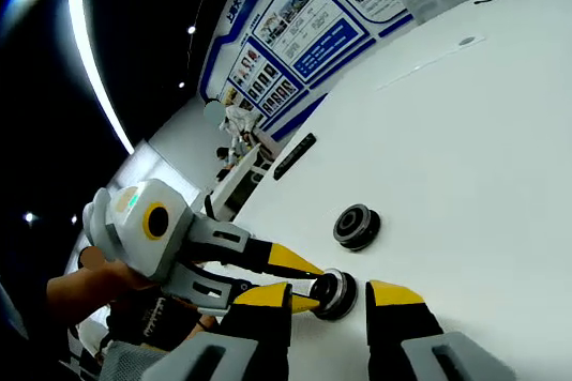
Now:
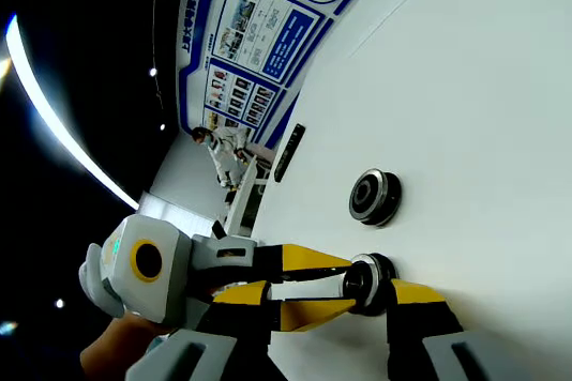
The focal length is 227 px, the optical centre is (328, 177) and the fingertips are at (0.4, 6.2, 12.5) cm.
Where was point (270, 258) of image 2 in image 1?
[260, 250]
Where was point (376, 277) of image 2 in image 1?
[339, 290]
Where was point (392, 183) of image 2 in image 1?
[373, 220]
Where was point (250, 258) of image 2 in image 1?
[242, 246]
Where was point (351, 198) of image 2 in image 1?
[337, 222]
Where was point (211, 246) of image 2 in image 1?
[210, 225]
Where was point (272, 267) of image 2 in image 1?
[259, 258]
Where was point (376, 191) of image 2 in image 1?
[359, 222]
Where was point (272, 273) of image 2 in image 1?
[258, 263]
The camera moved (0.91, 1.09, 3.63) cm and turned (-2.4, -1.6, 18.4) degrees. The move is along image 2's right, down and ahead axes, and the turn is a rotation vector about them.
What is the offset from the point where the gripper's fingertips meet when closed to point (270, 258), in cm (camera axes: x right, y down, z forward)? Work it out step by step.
In image 1: (260, 250)
Lens distortion: small
Corrected for the turn = (260, 250) rotated by (2.4, 1.6, -18.4) degrees = (292, 256)
Parallax in x = 292 − 270 = 22 px
Pixels from centre = 292 − 328 = -36 px
Depth = (focal length × move right − pixels from centre × move ahead) / parallax = (227 × 0.91 − (-36) × 3.63) / 22 = (206.57 − (-130.68)) / 22 = 337.25 / 22 = 15.3 cm
Right of the camera ≈ -4.3 cm
Down from the camera ≈ 5.9 cm
Offset = (right, down, depth) − fingertips = (-4.3, 5.9, 15.3) − (0.4, 6.2, 12.5) = (-4.7, -0.3, 2.8) cm
Between the fingers? no
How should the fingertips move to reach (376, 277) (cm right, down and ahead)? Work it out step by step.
In image 1: (339, 290)
Lens distortion: too large to triangulate
Depth ≈ 12.5 cm
Right of the camera ≈ 2.8 cm
Down from the camera ≈ 6.1 cm
Offset = (right, down, depth) − fingertips = (2.8, 6.1, 12.5) − (0.4, 6.2, 12.5) = (2.4, -0.1, 0.0) cm
Between the fingers? maybe
